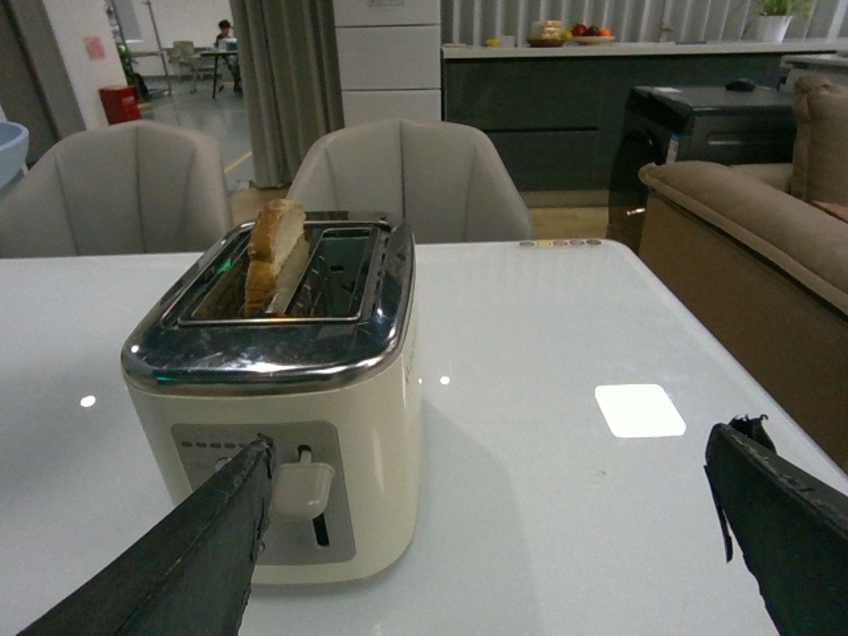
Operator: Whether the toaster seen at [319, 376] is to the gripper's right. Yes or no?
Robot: No.
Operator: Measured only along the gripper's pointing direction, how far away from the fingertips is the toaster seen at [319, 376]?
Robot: 0.126m.
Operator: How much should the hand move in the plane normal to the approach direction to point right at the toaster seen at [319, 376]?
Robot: 0.058m to the left / 0.075m down.
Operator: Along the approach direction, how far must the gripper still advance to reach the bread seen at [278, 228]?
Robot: 0.245m.
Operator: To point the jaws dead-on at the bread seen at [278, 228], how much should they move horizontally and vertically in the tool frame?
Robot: 0.102m to the left / 0.045m down.
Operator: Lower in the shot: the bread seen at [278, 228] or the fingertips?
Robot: The fingertips.
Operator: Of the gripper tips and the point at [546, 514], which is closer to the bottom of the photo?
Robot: The point at [546, 514].
